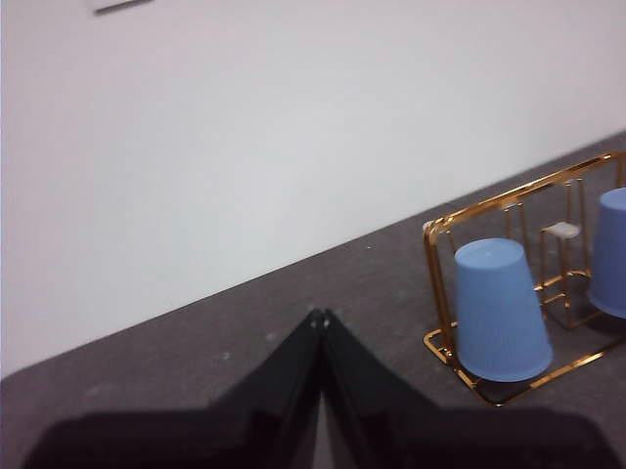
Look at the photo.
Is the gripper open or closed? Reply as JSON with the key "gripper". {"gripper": "closed"}
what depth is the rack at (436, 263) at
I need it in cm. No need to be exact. 43
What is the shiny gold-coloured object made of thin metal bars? It is a wire rack holding cups.
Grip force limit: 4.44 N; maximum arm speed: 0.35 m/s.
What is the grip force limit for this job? 4.44 N
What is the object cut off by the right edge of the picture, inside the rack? It is a blue cup placed upside down.
